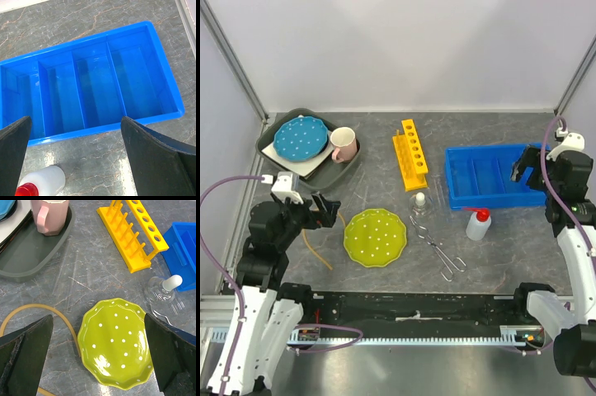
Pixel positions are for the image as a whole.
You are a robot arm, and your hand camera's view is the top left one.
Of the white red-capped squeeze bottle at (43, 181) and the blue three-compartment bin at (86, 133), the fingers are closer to the blue three-compartment bin.
